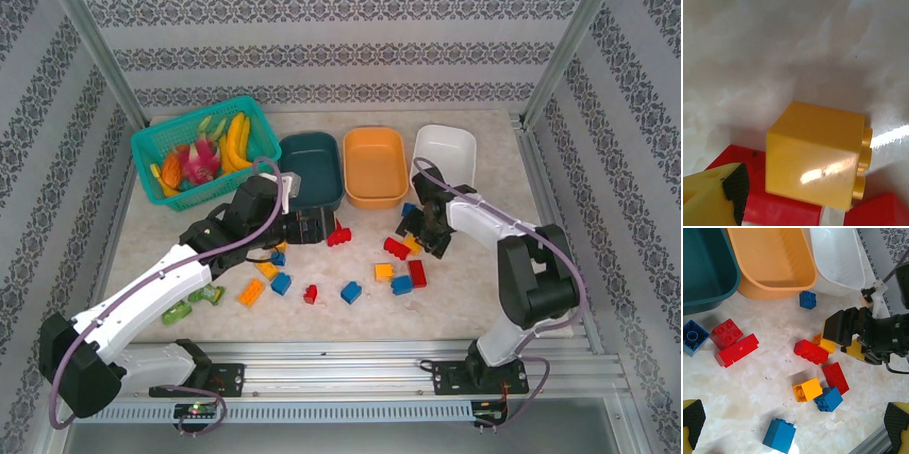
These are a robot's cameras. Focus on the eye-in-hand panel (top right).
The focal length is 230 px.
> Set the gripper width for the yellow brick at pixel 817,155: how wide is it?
1.7 in.
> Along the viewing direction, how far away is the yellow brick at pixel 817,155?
3.7 in.
